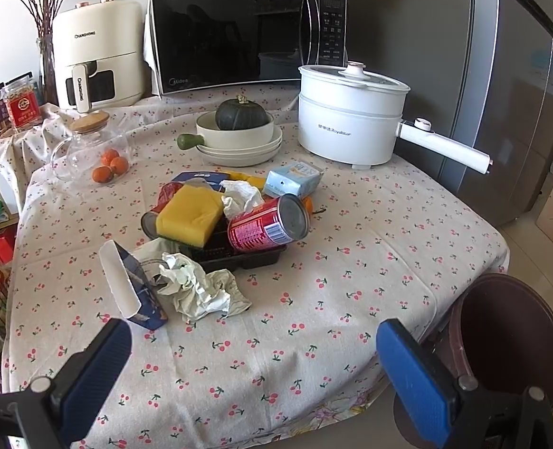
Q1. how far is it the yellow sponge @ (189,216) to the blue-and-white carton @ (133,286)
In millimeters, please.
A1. 113

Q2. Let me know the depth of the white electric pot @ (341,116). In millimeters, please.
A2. 502

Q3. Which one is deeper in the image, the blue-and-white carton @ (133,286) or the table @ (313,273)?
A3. table

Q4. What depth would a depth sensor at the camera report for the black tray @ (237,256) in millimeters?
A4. 324

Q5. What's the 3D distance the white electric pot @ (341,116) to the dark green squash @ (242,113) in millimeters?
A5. 181

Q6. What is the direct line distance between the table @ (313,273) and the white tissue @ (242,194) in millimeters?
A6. 132

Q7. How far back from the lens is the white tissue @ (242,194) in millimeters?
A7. 367

